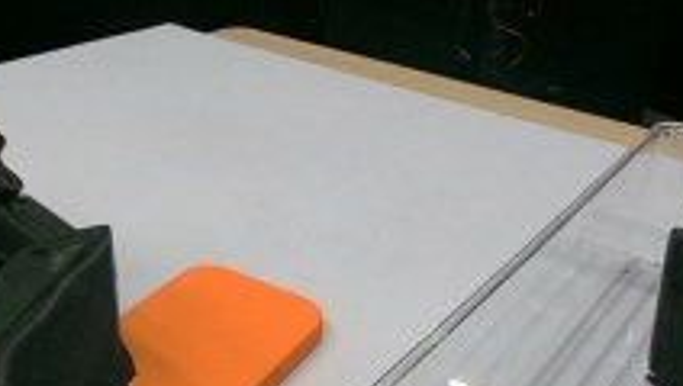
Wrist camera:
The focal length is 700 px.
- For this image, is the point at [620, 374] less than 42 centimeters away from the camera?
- Yes.
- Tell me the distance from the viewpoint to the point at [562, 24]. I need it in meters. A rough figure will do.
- About 2.03 meters.
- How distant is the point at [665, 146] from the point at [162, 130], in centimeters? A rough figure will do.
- About 33 centimeters.
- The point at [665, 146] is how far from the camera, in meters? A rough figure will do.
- About 0.32 meters.
